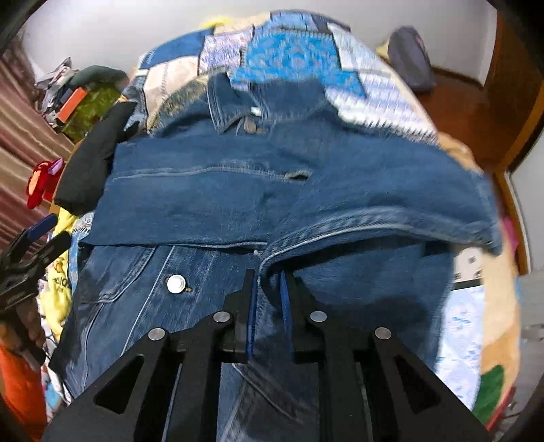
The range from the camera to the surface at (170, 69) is 440 mm.
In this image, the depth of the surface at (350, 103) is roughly 267 mm.
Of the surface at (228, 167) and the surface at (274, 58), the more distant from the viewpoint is the surface at (274, 58).
